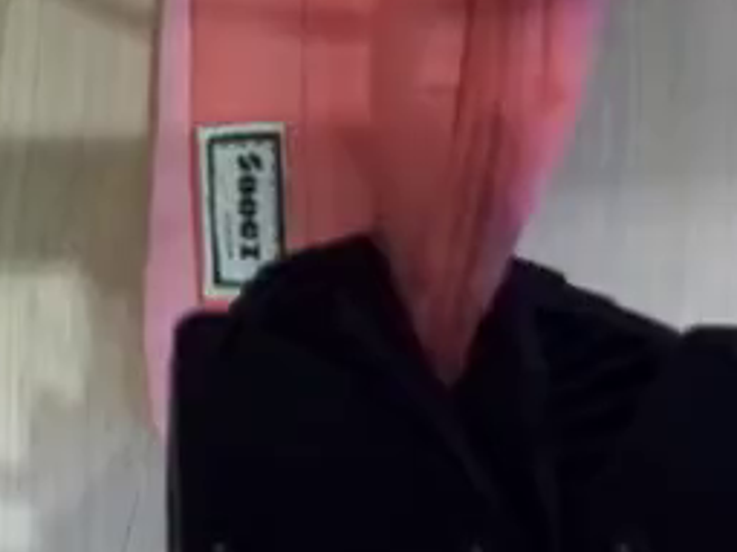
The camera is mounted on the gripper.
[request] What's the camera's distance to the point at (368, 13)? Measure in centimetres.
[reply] 21 cm
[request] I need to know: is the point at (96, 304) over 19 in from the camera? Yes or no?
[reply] No
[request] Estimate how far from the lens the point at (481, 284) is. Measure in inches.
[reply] 7 in
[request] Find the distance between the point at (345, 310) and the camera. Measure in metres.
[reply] 0.17 m
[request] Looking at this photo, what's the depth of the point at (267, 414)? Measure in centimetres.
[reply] 15 cm
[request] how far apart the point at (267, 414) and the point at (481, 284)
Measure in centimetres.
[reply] 5 cm
